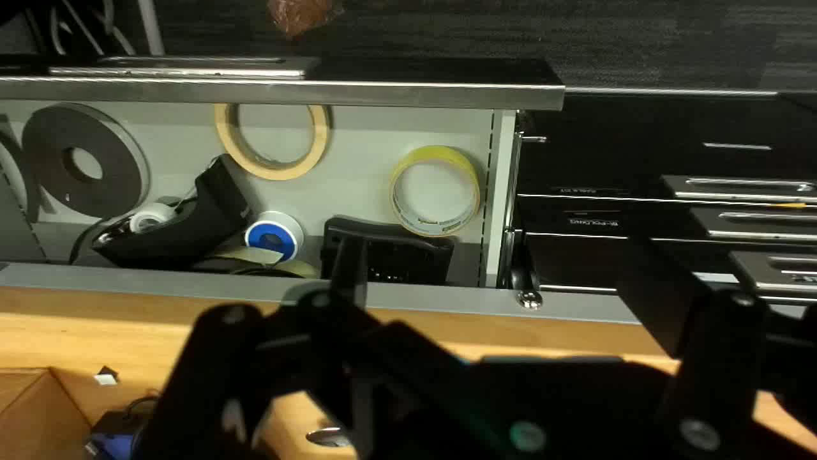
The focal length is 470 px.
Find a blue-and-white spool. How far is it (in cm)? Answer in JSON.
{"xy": [273, 234], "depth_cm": 50.2}
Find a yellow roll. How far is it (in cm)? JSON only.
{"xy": [438, 155], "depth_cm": 42.8}
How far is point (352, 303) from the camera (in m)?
0.114
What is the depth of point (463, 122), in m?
0.428
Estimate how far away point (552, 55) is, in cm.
109.5
